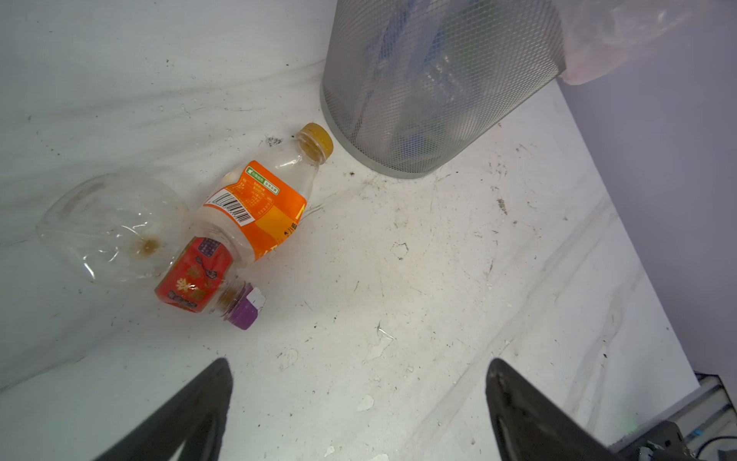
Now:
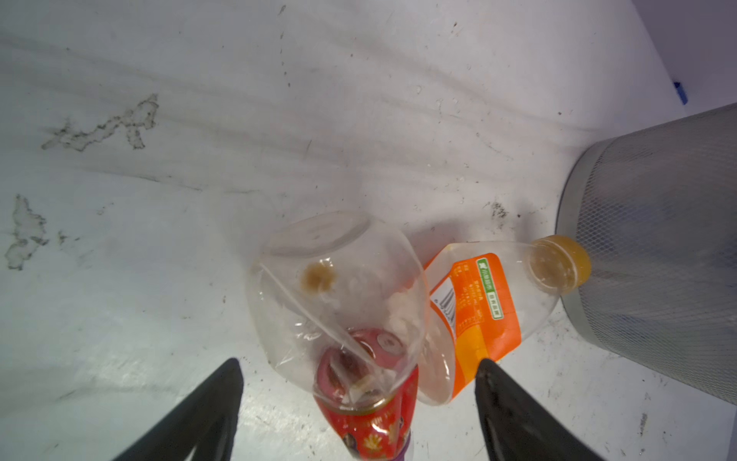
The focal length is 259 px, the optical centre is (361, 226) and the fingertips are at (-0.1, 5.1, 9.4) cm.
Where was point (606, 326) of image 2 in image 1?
[398, 158]
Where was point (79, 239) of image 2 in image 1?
out of view
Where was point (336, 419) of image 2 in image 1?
[164, 292]
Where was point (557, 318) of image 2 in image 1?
[371, 178]
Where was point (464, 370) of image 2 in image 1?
[274, 236]
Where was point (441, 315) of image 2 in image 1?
[221, 210]
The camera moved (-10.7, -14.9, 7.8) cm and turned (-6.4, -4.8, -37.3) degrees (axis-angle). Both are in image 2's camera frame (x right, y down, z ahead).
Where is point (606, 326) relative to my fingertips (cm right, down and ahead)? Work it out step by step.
Same point in image 1: (398, 158)
Lens distortion: small
With the camera's turn undone = (398, 158) rotated by (6.4, 4.8, 37.3) degrees = (465, 172)
Disparity in y = 172 - 326 = -154 px
Pixels from centre = 172 - 226 = -54 px
Depth = (focal length * move down - pixels from centre * move ahead) / disparity = (259 * (-14.9) - (-54) * 7.8) / (-154) = (-3859.1 - (-421.2)) / (-154) = -3437.9 / (-154) = 22.3 cm
Right of the camera ≈ 21.1 cm
Down from the camera ≈ 8.0 cm
Offset = (right, down, depth) - fingertips = (21.1, 8.0, 22.3) - (-0.1, 5.1, 9.4) = (21.2, 2.9, 12.9) cm
Between the fingers? no
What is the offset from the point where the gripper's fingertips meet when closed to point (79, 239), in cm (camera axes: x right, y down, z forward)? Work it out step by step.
Same point in image 1: out of view, so can't triangulate
Depth by eye ≈ 11.5 cm
Right of the camera = (x - centre x) * depth / focal length = (79 - 361) * 11.5 / 259 = -12.5 cm
Down from the camera = (y - centre y) * depth / focal length = (239 - 226) * 11.5 / 259 = 0.6 cm
Offset = (right, down, depth) - fingertips = (-12.5, 0.6, 11.5) - (-0.1, 5.1, 9.4) = (-12.4, -4.5, 2.1) cm
Between the fingers? no
